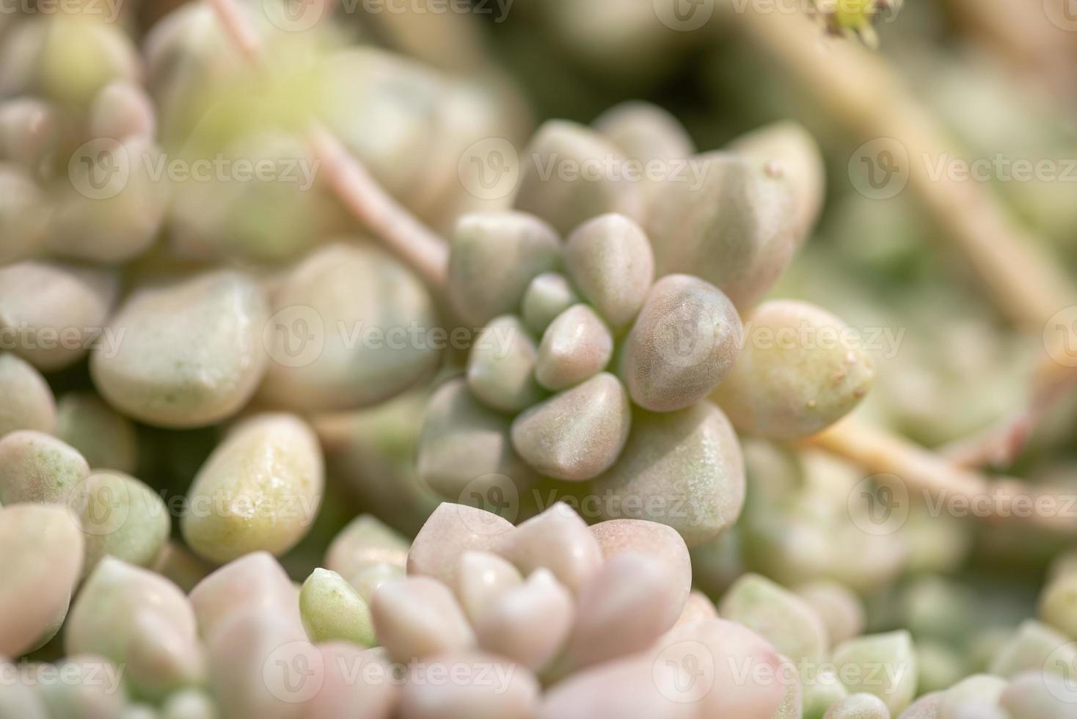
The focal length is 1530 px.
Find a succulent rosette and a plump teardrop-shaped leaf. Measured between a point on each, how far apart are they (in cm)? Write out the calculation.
Succulent rosette: at (637, 323), depth ≈ 9.9 cm
Plump teardrop-shaped leaf: at (726, 225), depth ≈ 10.2 cm
Difference in the image plane ≈ 0.9 cm
Depth difference = 10.2 - 9.9 = 0.3 cm
Straight-line distance = √(difference in the image plane² + depth difference²) = √(0.9² + 0.3²) = 0.9 cm
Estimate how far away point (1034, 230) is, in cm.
14.9
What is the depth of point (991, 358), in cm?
13.8
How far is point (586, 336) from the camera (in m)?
0.098
